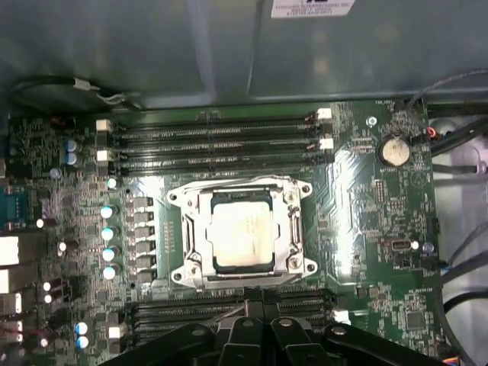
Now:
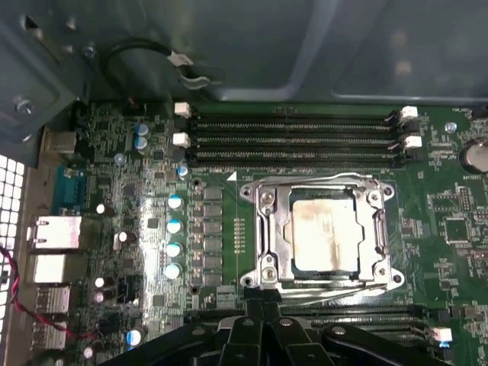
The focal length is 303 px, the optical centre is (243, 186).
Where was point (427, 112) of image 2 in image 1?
[349, 107]
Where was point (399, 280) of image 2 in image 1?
[312, 269]
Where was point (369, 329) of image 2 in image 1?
[284, 311]
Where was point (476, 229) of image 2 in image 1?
[388, 218]
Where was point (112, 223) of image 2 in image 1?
[55, 231]
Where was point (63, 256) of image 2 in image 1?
[7, 271]
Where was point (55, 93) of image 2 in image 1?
out of view
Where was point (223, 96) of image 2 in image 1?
[147, 105]
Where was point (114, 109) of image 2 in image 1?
[46, 124]
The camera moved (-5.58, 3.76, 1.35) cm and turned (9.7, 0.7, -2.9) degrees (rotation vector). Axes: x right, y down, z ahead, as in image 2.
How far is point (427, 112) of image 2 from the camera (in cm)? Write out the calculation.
In image 1: (349, 107)
Lens distortion: small
With the camera's turn undone = (349, 107) rotated by (-9.7, -0.7, 2.9) degrees = (344, 165)
Parallax in x = 344 − 427 = -83 px
Pixels from centre = 344 − 243 = 101 px
Depth = (focal length × move right − pixels from centre × move ahead) ÷ parallax = (303 × (-5.58) − 101 × 1.35) ÷ (-83) = (-1690.74 − 136.35) ÷ (-83) = -1827.09 ÷ (-83) = 22.0 cm
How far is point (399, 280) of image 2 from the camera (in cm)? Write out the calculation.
In image 1: (312, 269)
Lens distortion: small
With the camera's turn undone = (312, 269) rotated by (-9.7, -0.7, 2.9) degrees = (307, 331)
Parallax in x = 307 − 399 = -92 px
Pixels from centre = 307 − 243 = 64 px
Depth = (focal length × move right − pixels from centre × move ahead) ÷ parallax = (303 × (-5.58) − 64 × 1.35) ÷ (-92) = (-1690.74 − 86.4) ÷ (-92) = -1777.14 ÷ (-92) = 19.3 cm
